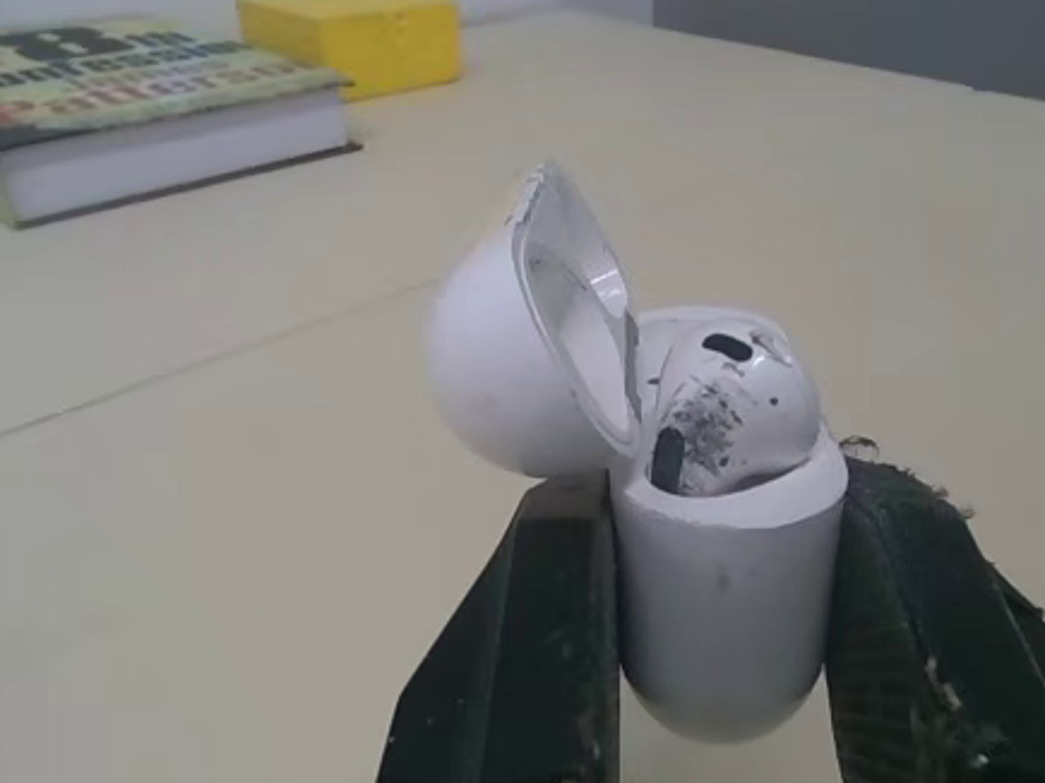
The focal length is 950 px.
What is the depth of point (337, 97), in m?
0.459
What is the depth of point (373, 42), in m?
0.541
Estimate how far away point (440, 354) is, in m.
0.078
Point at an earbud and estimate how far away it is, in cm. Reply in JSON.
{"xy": [738, 407], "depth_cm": 7.7}
